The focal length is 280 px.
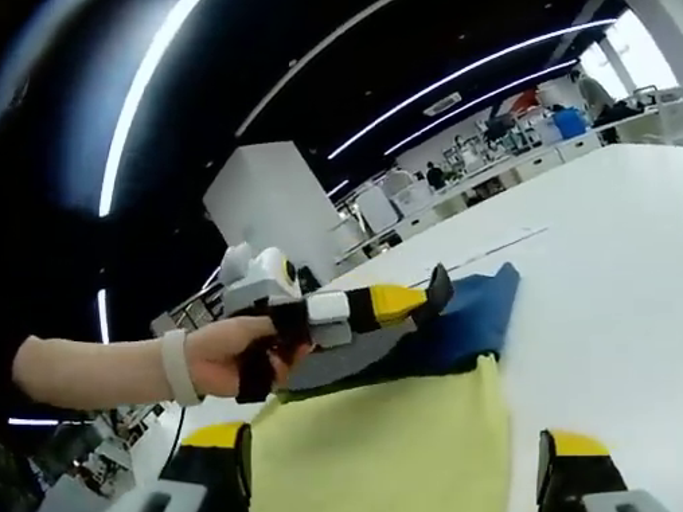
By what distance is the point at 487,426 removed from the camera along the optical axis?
128 mm

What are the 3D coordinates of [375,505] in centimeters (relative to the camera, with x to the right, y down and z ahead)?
(1.3, 14.6, 11.8)

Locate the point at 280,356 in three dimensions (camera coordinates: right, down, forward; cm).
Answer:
(-5.4, 8.3, 22.6)

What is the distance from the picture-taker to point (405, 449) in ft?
0.50

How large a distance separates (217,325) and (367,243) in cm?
241.5

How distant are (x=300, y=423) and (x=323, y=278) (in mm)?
2710

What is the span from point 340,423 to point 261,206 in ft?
9.92

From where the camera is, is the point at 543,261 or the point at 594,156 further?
the point at 594,156

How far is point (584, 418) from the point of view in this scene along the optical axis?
8.4 cm

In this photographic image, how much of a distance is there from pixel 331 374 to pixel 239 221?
3.19 meters

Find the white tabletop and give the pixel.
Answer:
(644, 290)

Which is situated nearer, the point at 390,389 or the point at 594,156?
the point at 390,389

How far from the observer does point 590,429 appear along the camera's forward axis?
76 mm

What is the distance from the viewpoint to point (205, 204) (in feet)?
11.35

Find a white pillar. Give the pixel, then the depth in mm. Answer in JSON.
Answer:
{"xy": [274, 196], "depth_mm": 3017}

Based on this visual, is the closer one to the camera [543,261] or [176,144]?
[543,261]

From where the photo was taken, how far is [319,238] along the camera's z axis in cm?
319.4

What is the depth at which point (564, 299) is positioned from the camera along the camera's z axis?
0.603 feet

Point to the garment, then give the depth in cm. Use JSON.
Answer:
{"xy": [382, 458], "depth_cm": 15.6}

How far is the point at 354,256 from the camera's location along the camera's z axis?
9.790 ft
